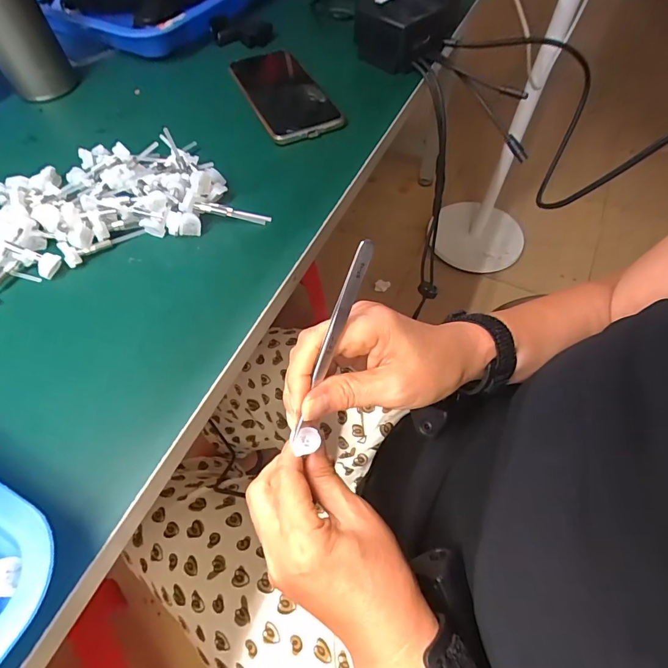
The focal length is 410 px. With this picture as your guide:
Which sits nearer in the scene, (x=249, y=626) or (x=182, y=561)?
(x=249, y=626)

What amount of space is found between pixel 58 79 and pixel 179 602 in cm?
56.9

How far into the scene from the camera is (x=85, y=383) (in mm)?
278

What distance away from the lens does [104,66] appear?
487 millimetres

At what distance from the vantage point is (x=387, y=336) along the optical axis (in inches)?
9.40

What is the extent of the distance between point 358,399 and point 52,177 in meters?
0.347

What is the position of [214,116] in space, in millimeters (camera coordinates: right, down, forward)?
(-137, -250, 467)

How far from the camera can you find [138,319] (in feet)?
0.988

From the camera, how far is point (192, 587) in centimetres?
40.2

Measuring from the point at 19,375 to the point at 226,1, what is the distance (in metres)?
0.480

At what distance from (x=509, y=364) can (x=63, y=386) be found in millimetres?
313

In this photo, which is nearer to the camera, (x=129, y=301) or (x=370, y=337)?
(x=370, y=337)

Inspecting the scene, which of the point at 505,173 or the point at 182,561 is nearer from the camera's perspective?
the point at 182,561

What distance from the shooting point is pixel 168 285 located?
1.022 ft

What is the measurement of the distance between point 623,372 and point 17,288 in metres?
0.418

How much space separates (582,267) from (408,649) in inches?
51.60

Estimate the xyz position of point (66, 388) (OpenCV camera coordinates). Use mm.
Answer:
(-181, 37, 275)

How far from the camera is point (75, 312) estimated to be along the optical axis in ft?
0.995

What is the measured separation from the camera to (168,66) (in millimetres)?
473

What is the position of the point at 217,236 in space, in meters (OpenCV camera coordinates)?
(-0.096, -0.080, 0.335)

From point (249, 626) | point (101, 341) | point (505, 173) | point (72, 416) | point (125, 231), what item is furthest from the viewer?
point (505, 173)

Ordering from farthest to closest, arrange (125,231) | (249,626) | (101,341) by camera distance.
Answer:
(249,626)
(125,231)
(101,341)

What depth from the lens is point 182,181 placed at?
13.30 inches
